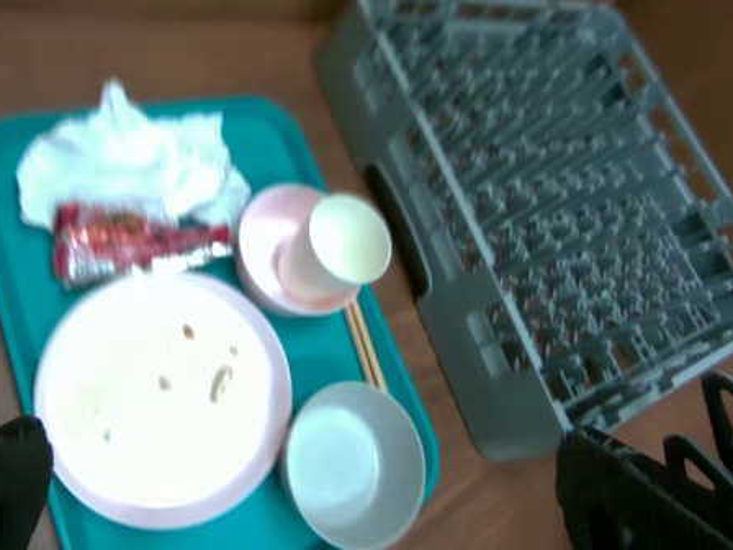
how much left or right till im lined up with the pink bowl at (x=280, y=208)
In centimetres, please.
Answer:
Should be 2.4 centimetres to the left.
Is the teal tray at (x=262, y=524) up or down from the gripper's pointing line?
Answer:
Go down.
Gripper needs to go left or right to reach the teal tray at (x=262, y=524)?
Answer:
Left, judging by the image.
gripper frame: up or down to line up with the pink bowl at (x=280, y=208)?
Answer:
It's down.
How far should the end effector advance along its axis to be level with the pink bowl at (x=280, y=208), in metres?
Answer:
0.362 metres or so.
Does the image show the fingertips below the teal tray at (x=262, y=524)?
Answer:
No.
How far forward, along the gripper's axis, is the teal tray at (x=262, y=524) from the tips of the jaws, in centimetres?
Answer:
19.9 centimetres.
